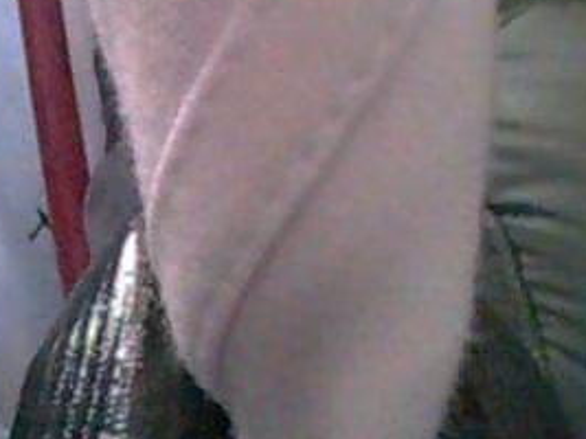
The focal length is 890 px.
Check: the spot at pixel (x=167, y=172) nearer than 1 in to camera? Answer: No
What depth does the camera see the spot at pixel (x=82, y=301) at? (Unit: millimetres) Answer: ~69 mm
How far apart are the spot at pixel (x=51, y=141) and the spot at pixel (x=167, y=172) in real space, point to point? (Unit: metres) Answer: ~0.06 m
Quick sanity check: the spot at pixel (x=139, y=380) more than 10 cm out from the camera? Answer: No
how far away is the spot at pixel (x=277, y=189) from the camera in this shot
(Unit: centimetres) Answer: ~6 cm
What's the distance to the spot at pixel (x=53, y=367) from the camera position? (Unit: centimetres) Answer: ~7 cm
